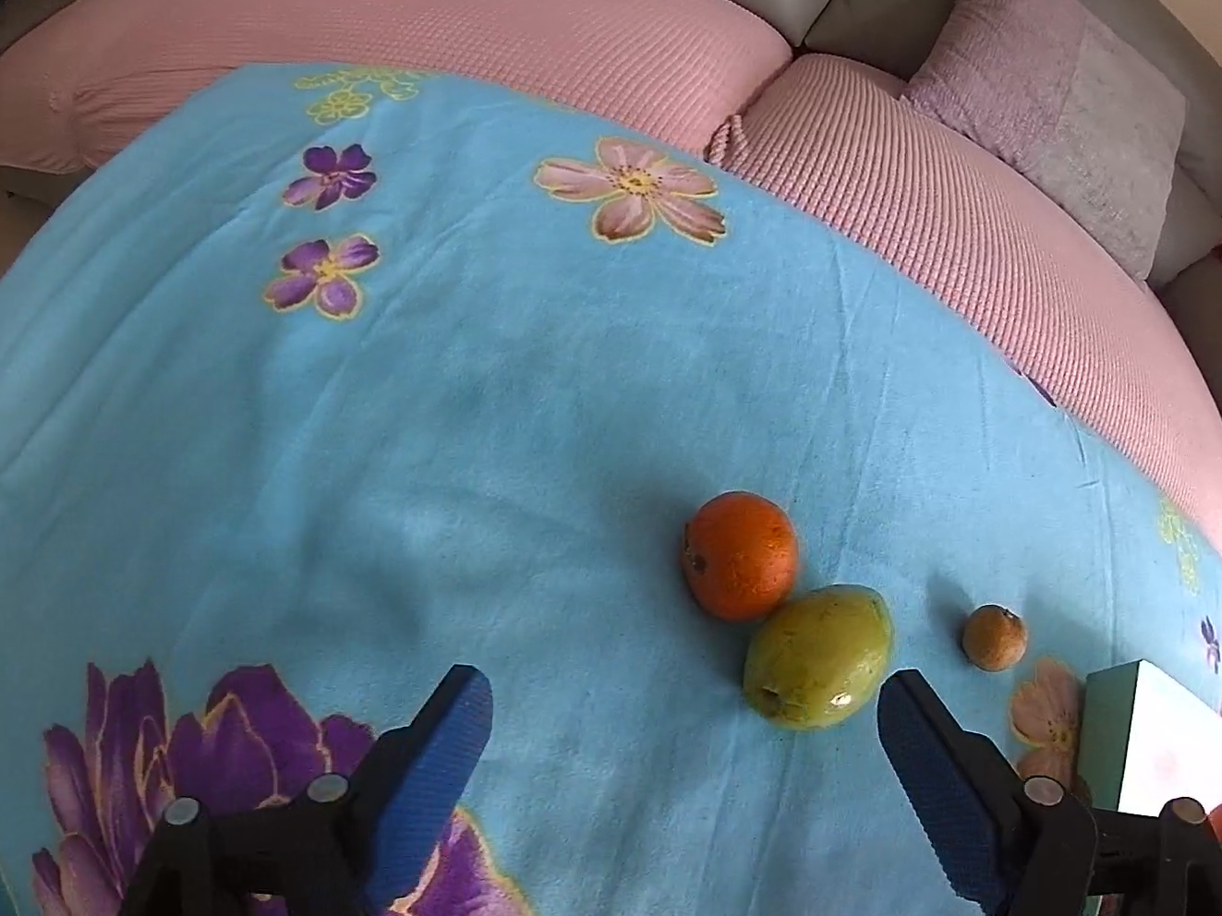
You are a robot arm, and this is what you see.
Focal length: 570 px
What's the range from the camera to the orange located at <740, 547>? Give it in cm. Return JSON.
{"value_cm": 15}

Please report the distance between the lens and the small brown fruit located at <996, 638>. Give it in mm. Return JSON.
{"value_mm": 177}

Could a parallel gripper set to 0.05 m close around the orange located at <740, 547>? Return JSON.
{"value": true}

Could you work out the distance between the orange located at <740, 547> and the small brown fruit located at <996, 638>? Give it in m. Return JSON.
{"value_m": 0.11}

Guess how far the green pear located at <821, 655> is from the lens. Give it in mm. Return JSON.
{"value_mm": 138}

